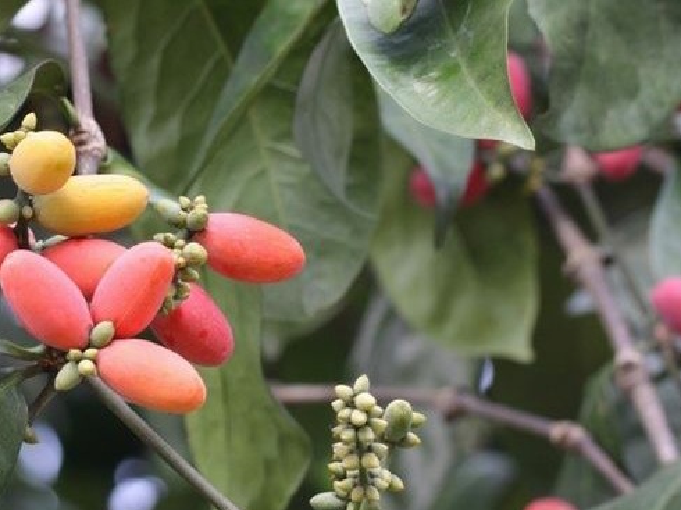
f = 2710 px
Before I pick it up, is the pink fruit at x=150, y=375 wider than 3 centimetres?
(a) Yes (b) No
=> (b) No
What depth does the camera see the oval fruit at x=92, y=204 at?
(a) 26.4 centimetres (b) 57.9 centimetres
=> (b) 57.9 centimetres
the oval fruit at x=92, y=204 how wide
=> 1.2 centimetres
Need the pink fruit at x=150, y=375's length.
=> 2.4 centimetres
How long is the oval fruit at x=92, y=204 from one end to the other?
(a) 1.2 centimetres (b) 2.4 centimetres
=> (b) 2.4 centimetres
